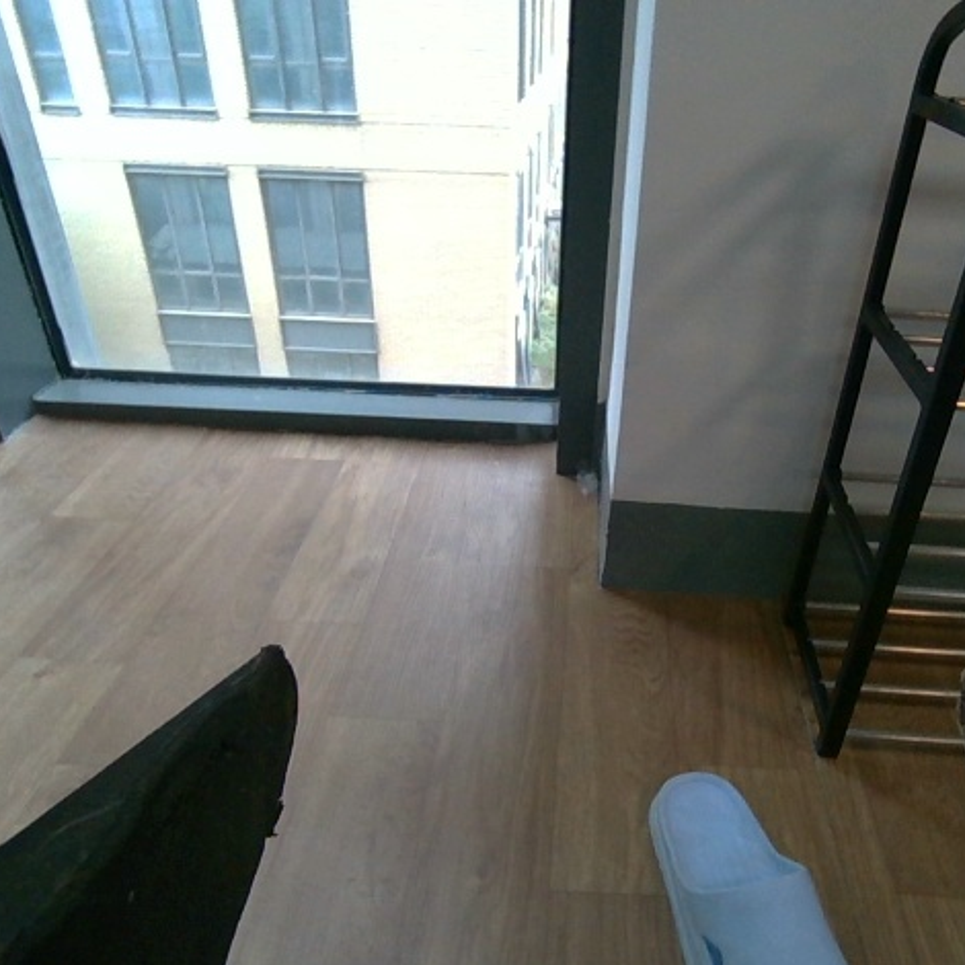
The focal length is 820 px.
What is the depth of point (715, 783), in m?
0.573
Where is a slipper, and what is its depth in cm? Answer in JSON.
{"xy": [750, 922], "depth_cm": 51.2}
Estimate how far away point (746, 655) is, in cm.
81.6
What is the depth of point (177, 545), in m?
0.990
